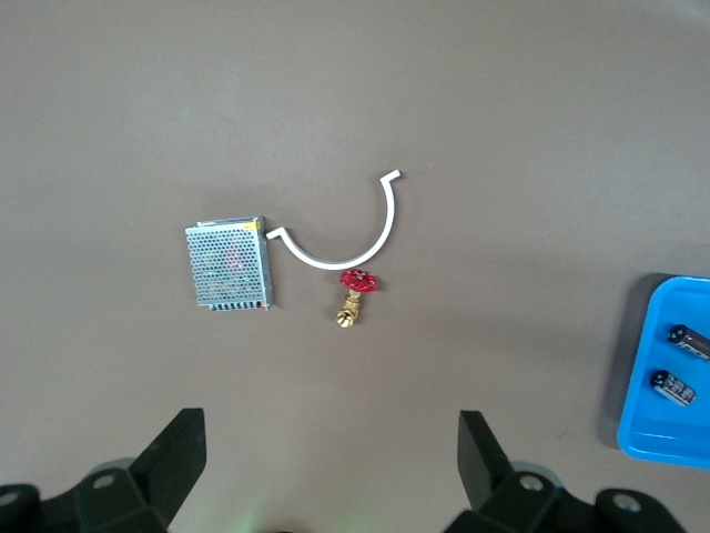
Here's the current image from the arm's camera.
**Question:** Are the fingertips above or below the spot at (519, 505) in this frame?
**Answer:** In the frame, the fingertips are above the spot at (519, 505).

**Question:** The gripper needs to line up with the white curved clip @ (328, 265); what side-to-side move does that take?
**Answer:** Centering the tool tip on the white curved clip @ (328, 265) calls for a sideways translation of 3.1 cm left.

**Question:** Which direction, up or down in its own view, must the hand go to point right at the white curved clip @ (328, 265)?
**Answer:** In the gripper's camera frame, the direction toward the white curved clip @ (328, 265) is up.

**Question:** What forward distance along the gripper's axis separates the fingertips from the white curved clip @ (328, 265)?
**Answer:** Along the tool axis, the white curved clip @ (328, 265) sits beyond the tool tip by 43.4 cm.

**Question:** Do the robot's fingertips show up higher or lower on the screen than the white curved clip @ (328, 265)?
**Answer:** The robot's fingertips are lower in the image.

